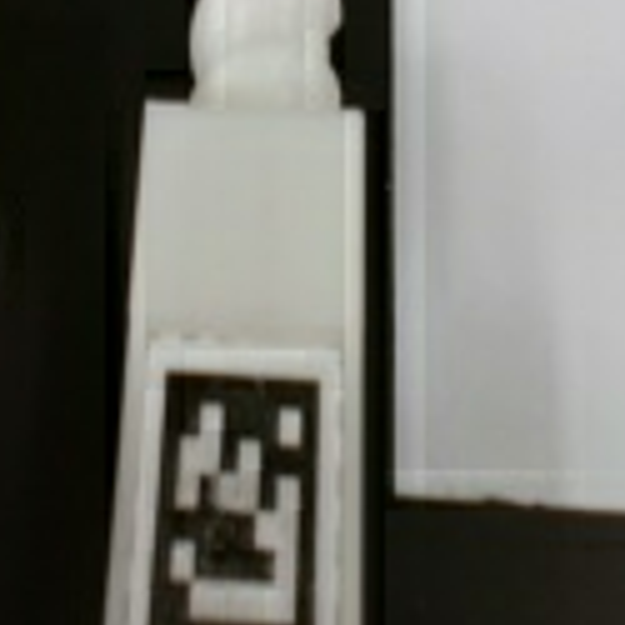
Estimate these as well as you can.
- sensor-to-spot at pixel (57, 57) distance: 14.9 centimeters
- viewer distance to the spot at pixel (437, 222): 14.0 centimeters
- the spot at pixel (52, 602) observed depth: 12.7 centimeters
- real distance the spot at pixel (112, 452) to the spot at pixel (52, 602): 1.6 centimeters
